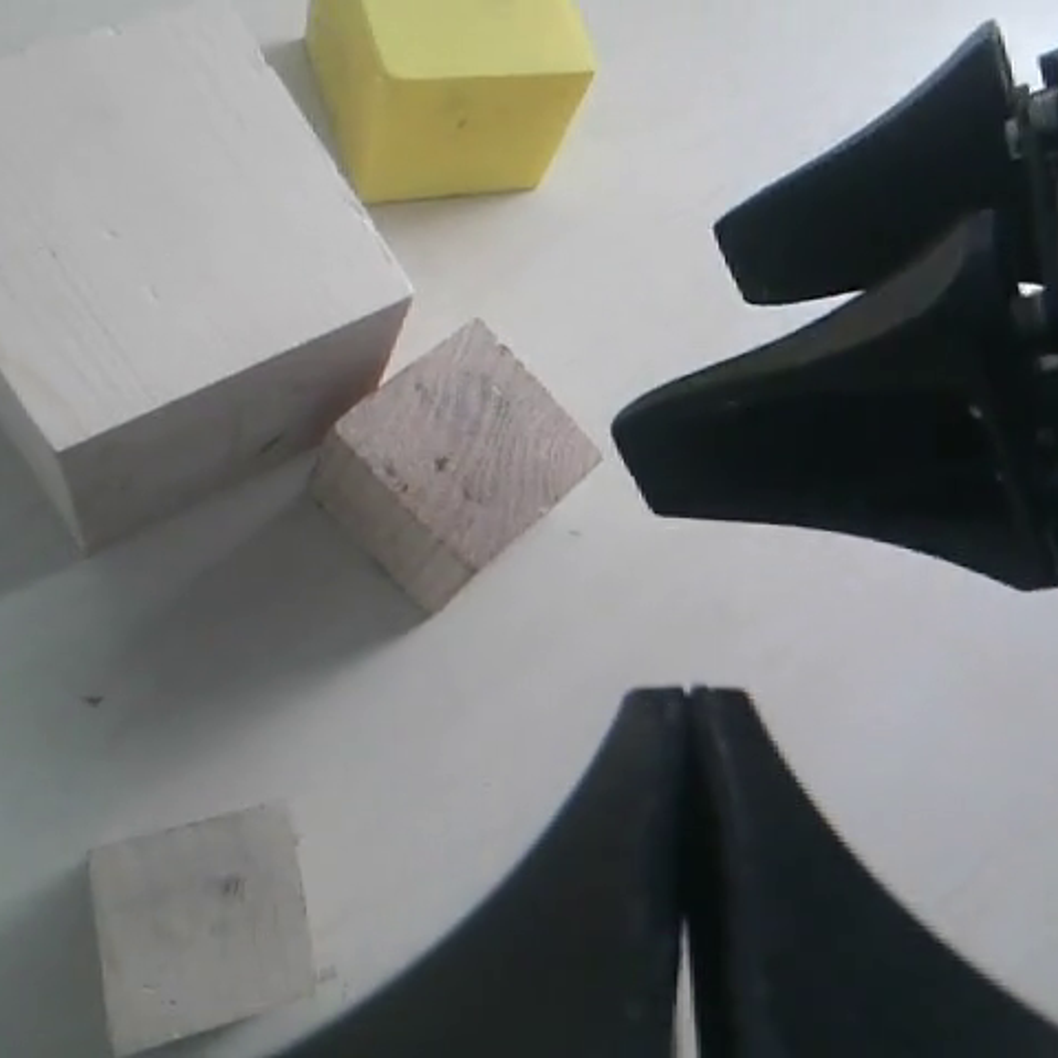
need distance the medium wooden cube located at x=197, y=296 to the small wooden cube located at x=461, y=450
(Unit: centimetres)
6.9

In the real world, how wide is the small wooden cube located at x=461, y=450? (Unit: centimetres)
6.4

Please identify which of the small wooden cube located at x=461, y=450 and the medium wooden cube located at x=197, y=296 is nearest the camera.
medium wooden cube

